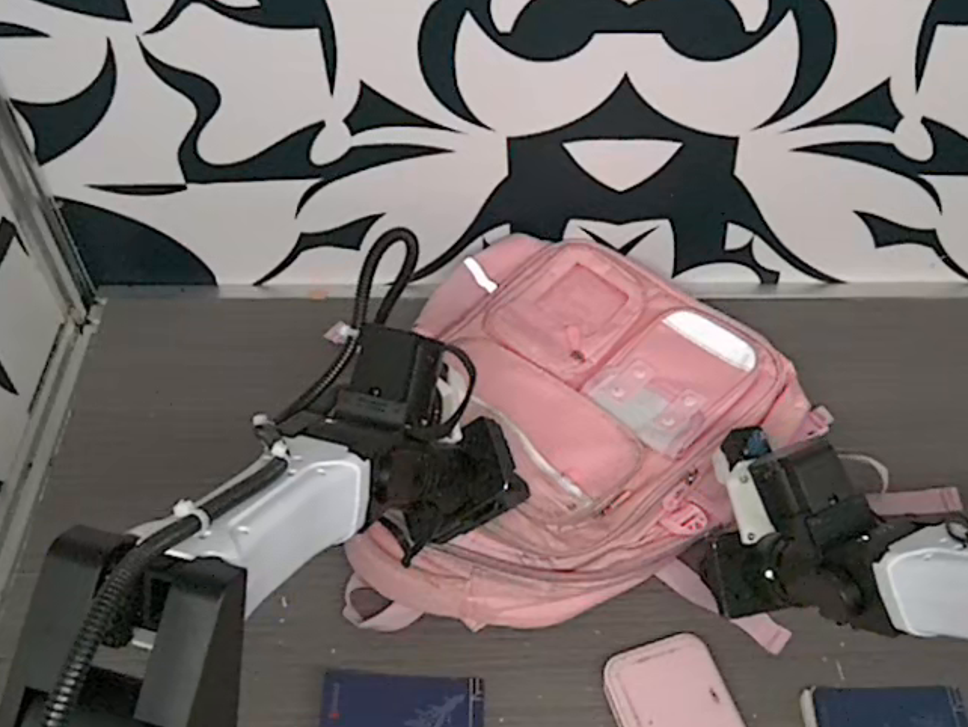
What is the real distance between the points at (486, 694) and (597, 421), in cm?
27.3
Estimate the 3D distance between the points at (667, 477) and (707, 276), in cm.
32.3
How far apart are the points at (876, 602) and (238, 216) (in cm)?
79.3
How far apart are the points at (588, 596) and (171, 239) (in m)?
0.627
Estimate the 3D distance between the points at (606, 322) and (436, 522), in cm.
34.5
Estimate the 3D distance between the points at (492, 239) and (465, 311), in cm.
12.6
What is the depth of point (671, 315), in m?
1.163
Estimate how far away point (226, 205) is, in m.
1.199
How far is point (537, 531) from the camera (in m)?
0.976
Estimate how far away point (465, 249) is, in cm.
124.0
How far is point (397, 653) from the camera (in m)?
0.972
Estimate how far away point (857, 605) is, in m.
0.743
